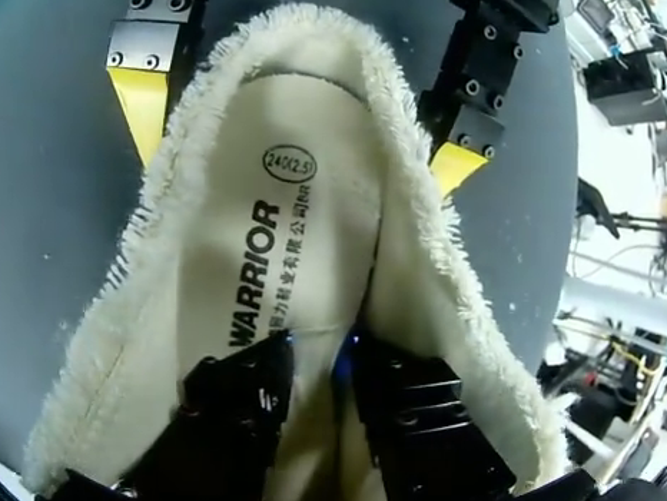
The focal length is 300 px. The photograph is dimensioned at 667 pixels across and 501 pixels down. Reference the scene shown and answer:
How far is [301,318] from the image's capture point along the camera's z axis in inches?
4.17

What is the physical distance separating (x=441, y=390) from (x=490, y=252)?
0.098 metres

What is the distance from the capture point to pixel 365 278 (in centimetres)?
10.9

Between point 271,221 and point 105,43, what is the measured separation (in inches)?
4.44

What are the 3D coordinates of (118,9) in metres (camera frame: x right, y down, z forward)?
(-0.098, -0.108, 0.076)

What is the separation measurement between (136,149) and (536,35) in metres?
0.264

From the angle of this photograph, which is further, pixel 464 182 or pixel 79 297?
pixel 464 182

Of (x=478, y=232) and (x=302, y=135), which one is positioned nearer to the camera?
(x=302, y=135)

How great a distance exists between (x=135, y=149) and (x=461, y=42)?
0.121 m

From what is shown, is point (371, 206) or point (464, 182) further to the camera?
point (464, 182)

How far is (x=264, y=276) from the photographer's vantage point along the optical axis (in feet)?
0.332

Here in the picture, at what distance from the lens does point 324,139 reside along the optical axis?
0.100 metres

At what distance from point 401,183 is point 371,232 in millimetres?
25

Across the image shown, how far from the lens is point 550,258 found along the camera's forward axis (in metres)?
0.165

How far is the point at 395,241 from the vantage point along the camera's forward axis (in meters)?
0.097

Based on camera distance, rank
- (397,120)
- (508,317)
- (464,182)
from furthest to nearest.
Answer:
(508,317) > (464,182) > (397,120)

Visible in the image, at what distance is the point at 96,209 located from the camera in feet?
0.304

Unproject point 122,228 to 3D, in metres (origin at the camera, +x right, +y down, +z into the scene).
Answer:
(-0.082, -0.007, 0.097)

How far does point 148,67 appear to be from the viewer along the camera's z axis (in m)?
0.058

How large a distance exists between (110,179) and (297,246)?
3.12 inches

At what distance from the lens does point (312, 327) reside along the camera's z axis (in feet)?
0.351

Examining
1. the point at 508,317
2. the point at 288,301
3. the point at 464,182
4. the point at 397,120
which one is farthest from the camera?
the point at 508,317

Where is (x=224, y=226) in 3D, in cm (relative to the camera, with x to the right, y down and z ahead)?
(-3.6, -0.7, 9.4)
